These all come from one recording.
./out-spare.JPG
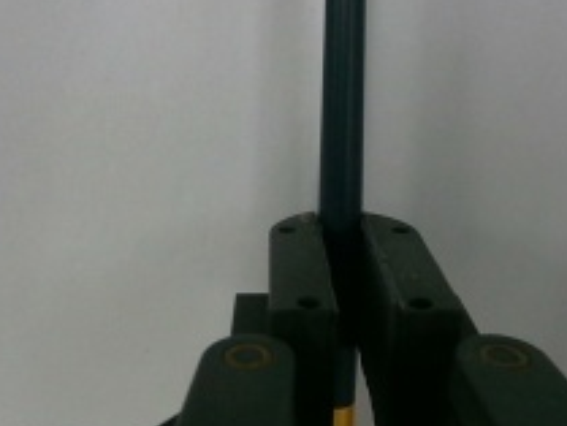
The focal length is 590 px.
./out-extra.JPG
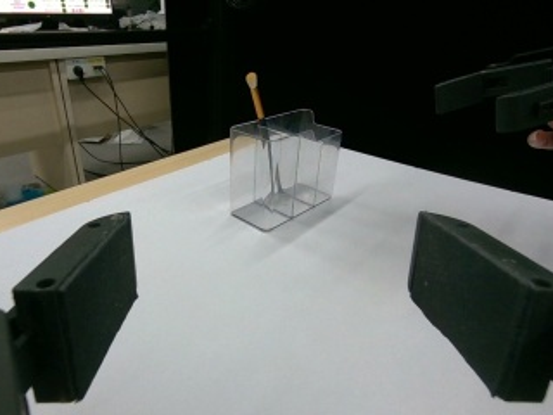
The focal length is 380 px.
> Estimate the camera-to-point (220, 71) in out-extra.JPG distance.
135.9 cm
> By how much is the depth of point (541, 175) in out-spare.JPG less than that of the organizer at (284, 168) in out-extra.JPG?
25.9 cm
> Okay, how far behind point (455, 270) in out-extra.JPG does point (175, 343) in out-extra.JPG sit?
17.4 cm
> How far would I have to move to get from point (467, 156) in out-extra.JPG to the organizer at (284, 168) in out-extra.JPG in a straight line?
74.4 cm
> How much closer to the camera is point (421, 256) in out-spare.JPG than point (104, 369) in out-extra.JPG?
14.9 cm
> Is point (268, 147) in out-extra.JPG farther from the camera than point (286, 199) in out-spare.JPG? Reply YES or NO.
YES
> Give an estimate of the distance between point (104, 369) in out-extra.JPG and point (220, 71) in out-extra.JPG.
127.8 cm
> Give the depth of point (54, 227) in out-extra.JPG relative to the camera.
37.5 cm
